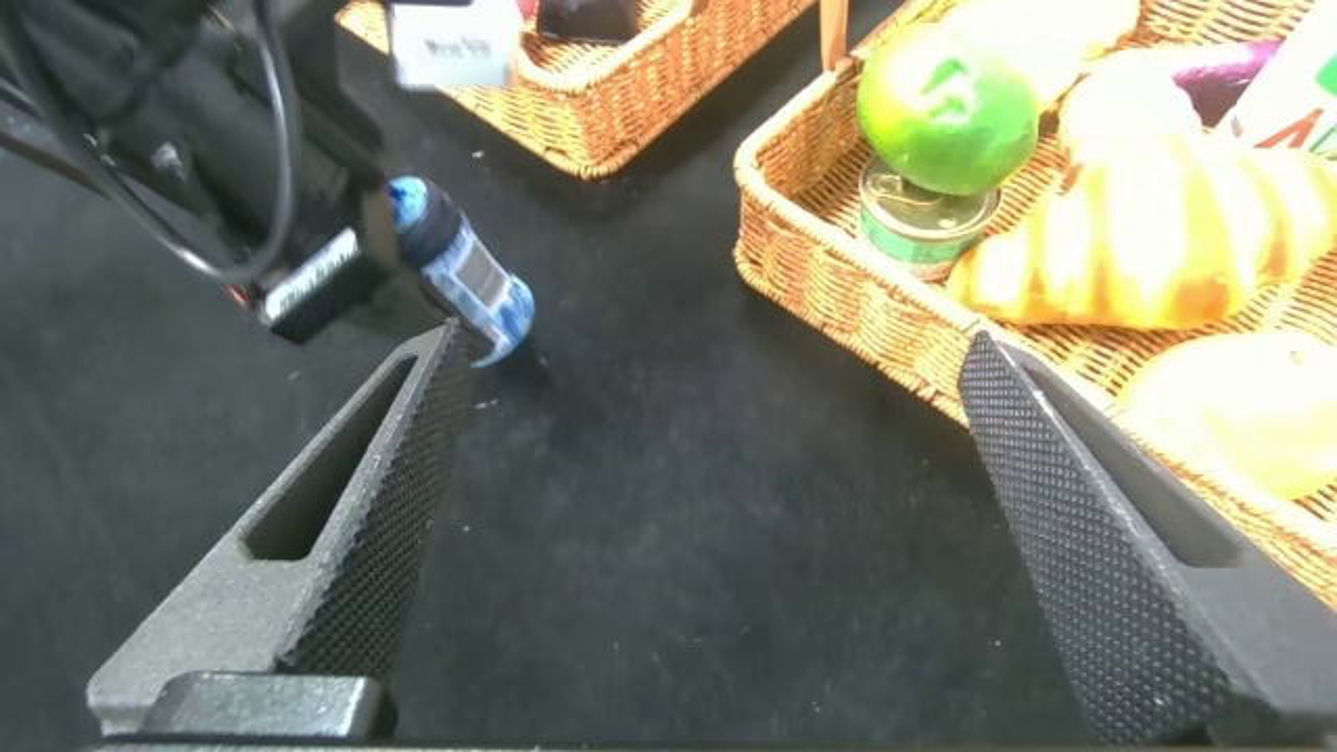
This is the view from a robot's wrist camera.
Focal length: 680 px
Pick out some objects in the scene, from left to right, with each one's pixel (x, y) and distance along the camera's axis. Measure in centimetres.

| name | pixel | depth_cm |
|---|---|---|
| black object | [239, 115] | 21.5 |
| black object | [318, 577] | 7.7 |
| wicker basket | [585, 109] | 36.8 |
| wicker basket | [796, 176] | 36.1 |
| green tin can | [924, 230] | 31.7 |
| green lime | [945, 113] | 27.6 |
| croissant | [1173, 232] | 26.2 |
| purple eggplant | [1214, 76] | 36.0 |

